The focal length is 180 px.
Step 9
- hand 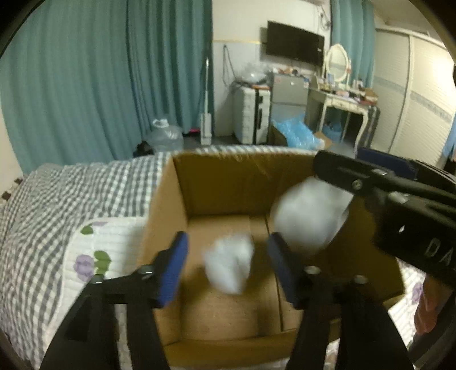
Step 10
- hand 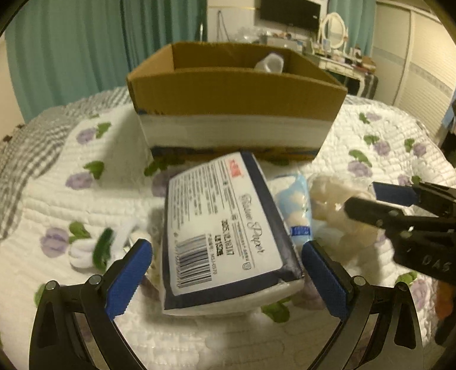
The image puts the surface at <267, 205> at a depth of 10.9 cm.
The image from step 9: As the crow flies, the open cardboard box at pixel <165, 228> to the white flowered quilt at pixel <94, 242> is 16.6 cm.
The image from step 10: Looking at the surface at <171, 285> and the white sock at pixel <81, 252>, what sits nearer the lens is the surface at <171, 285>.
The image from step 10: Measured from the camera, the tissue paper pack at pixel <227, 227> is 10.3 cm away.
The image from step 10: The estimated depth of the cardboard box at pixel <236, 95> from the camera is 14.5 cm.
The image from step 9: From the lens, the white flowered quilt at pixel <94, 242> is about 21.1 cm away.
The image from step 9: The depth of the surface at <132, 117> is 159.3 cm.
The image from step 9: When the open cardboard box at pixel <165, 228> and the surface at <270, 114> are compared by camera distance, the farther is the surface at <270, 114>.
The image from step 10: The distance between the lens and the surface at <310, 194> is 15.7 cm.
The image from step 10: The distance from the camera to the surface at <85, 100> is 40.0 cm.
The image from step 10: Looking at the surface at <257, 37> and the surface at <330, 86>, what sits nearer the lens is the surface at <330, 86>.
